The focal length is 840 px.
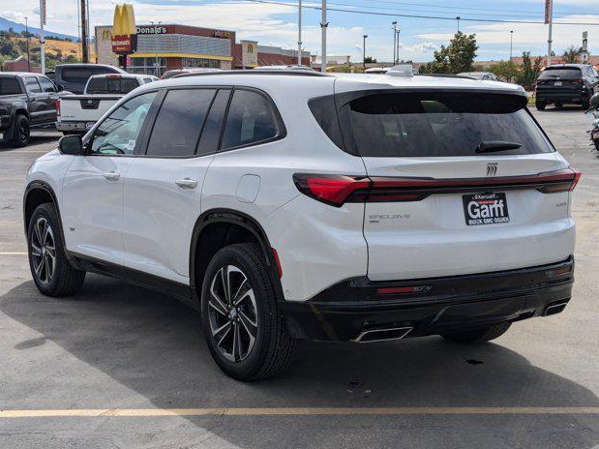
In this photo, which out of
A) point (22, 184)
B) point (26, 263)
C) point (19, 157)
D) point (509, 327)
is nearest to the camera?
point (509, 327)

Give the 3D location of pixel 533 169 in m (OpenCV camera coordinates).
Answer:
(1.34, -0.31, 4.77)

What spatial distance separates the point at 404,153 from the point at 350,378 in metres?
1.53

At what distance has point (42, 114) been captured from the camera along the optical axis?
2382 cm

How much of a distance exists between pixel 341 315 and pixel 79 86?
85.8ft

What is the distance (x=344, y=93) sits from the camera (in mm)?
4591

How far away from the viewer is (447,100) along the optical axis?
4735 millimetres

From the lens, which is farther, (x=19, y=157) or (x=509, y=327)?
(x=19, y=157)

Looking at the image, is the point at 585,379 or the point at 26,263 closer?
the point at 585,379

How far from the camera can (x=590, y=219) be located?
1112 cm

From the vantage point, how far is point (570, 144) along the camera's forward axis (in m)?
21.1

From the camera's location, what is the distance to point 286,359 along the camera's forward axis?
191 inches

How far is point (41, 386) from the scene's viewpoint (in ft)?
16.3

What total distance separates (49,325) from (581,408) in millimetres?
3822

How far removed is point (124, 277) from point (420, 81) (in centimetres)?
271

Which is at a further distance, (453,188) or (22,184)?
(22,184)

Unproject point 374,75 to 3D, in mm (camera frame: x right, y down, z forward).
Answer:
(443, -883, 4970)

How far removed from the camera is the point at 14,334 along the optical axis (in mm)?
6020

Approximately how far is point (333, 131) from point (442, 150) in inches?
23.7

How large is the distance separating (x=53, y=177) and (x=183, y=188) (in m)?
2.07

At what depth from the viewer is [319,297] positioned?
14.4ft

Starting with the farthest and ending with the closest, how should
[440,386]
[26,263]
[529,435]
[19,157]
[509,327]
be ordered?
[19,157] > [26,263] > [509,327] > [440,386] > [529,435]

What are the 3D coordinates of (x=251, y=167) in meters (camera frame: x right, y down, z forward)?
(-0.28, -0.33, 4.85)
